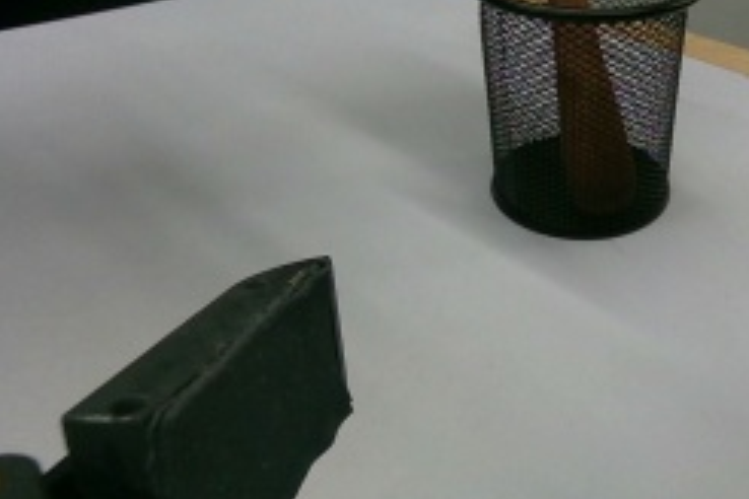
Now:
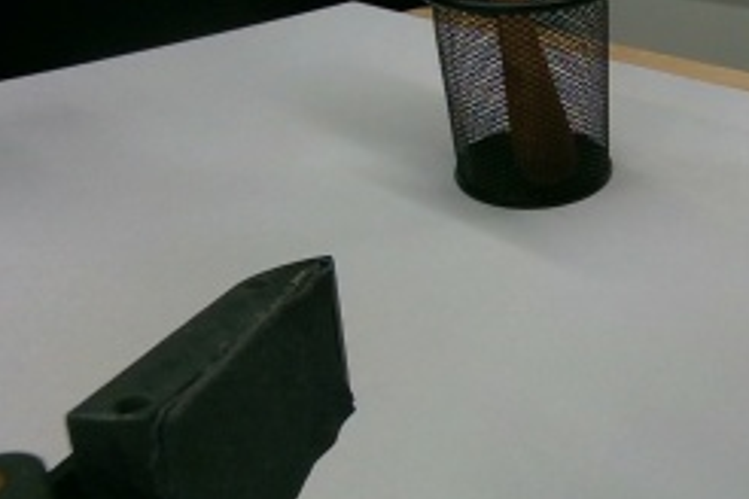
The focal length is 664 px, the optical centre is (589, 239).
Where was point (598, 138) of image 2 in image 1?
[658, 160]
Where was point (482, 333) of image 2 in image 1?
[533, 405]
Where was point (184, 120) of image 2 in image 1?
[184, 97]
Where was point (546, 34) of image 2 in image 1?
[617, 47]
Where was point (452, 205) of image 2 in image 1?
[490, 228]
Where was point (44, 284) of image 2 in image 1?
[22, 310]
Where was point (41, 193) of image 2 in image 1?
[21, 185]
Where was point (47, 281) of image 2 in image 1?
[26, 306]
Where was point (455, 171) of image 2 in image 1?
[491, 183]
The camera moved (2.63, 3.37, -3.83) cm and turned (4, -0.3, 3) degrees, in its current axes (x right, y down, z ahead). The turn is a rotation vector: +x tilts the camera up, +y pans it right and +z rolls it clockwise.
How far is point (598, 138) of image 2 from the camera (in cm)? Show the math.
Match in image 1: (658, 160)
Lens distortion: small
Without the rotation = (658, 160) rotated by (-4, 0.3, -3) degrees = (658, 203)
Shift in y = 203 - 138 = 65 px
Pixels from centre = 203 - 239 = -36 px
Depth = (focal length * move down - pixels from centre * move ahead) / shift = (664 * 3.37 - (-36) * (-3.83)) / 65 = (2237.68 - 137.88) / 65 = 2099.8 / 65 = 32.3 cm
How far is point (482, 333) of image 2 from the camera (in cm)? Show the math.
Match in image 1: (533, 405)
Lens distortion: small
Without the rotation = (533, 405) rotated by (-4, 0.3, -3) degrees = (546, 458)
Shift in y = 458 - 333 = 125 px
Pixels from centre = 458 - 239 = 219 px
Depth = (focal length * move down - pixels from centre * move ahead) / shift = (664 * 3.37 - 219 * (-3.83)) / 125 = (2237.68 - (-838.77)) / 125 = 3076.45 / 125 = 24.6 cm
